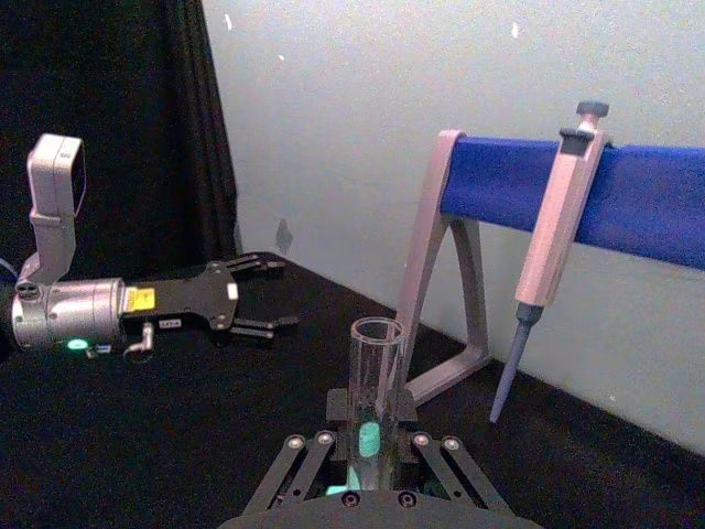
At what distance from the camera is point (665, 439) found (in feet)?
1.330

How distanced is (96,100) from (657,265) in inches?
37.22

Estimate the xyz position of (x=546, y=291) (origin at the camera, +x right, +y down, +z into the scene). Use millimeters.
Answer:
(134, 18, 293)

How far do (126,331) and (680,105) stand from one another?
49.1 centimetres

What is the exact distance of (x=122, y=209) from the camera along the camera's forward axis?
91.5cm

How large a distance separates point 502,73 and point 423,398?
0.348 metres

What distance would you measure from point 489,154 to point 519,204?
5.2 cm

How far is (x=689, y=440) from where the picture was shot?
0.392 meters

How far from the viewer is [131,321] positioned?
14.49 inches

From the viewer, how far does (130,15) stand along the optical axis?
84.5cm

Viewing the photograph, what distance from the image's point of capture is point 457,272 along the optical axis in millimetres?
562

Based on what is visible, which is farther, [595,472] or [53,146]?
[595,472]

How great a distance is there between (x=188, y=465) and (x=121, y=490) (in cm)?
5.3

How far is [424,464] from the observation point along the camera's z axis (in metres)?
0.130

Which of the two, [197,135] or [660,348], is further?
[197,135]

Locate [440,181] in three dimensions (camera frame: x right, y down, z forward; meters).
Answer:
(0.081, -0.074, 0.386)

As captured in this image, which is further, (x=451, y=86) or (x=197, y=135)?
(x=197, y=135)

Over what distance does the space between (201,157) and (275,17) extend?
356 millimetres

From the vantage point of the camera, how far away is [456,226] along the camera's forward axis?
43.0cm

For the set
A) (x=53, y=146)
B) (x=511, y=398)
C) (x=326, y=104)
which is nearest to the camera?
(x=53, y=146)

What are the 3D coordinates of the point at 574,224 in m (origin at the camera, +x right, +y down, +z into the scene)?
(0.149, -0.027, 0.286)

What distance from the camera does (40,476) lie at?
0.367 metres

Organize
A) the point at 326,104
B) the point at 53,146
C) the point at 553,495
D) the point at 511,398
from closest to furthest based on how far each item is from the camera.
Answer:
1. the point at 53,146
2. the point at 553,495
3. the point at 511,398
4. the point at 326,104
